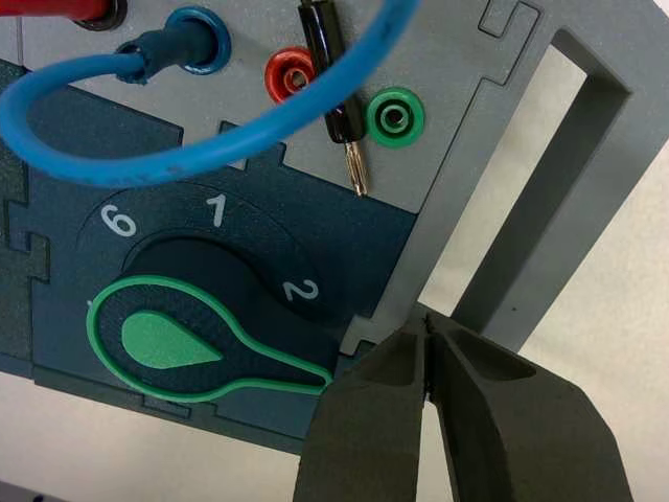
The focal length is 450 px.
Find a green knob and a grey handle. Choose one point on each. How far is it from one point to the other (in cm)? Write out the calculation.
Green knob: at (168, 339), depth ~ 12.3 cm
Grey handle: at (545, 252), depth ~ 13.1 cm
Offset in the image plane ~ 10.9 cm
Depth offset = 13.1 - 12.3 = 0.8 cm
Straight-line distance = sqrt(offset in the image plane**2 + depth offset**2) = sqrt(10.9**2 + 0.8**2) = 10.9 cm
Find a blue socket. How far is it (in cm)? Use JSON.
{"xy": [223, 42], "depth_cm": 10.0}
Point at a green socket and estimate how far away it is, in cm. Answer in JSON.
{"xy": [395, 114], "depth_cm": 10.9}
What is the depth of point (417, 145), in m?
0.113
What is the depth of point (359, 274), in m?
0.130
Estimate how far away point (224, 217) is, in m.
0.121
